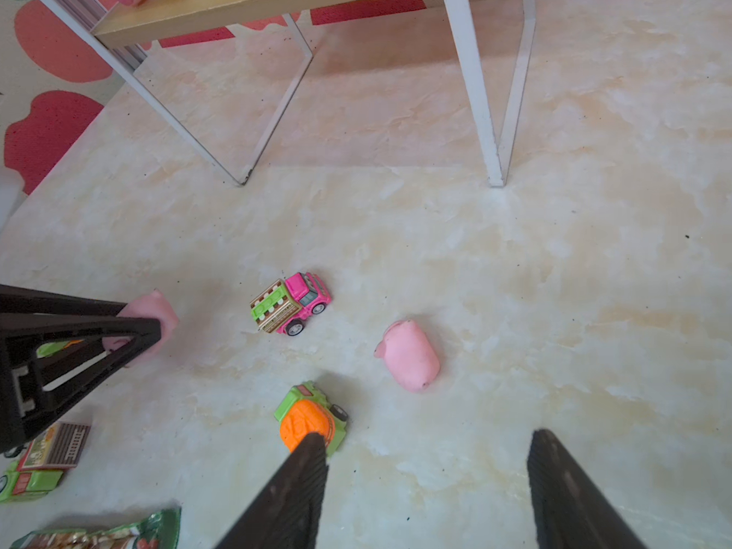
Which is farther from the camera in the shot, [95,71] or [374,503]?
[95,71]

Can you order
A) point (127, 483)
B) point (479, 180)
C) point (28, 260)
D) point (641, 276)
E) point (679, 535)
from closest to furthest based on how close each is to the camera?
1. point (679, 535)
2. point (641, 276)
3. point (479, 180)
4. point (127, 483)
5. point (28, 260)

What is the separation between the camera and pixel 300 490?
83 millimetres

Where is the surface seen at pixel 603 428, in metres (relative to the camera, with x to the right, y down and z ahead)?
(0.131, 0.079, 0.190)

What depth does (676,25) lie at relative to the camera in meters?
0.266

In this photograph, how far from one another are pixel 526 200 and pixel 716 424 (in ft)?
0.553

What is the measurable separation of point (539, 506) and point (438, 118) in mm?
322

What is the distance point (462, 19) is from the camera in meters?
0.167

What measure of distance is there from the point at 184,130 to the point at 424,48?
0.261 metres

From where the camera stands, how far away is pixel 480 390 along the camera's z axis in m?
0.228

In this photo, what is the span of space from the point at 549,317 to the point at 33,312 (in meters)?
0.315

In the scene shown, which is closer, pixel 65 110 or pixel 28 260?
pixel 28 260

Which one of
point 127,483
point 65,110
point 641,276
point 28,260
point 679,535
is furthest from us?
point 65,110

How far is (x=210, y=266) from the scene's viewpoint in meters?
0.386

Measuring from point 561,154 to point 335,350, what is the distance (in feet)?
0.747

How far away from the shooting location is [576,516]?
0.066 m

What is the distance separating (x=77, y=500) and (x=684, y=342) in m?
0.434

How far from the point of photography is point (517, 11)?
359 mm

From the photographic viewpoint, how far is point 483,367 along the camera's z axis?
0.232m

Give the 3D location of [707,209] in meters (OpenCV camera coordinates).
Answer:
(0.223, -0.039, 0.204)

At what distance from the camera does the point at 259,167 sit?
1.395 ft

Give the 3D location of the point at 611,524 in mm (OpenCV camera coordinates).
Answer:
(43, 41, 62)

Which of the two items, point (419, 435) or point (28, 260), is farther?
point (28, 260)
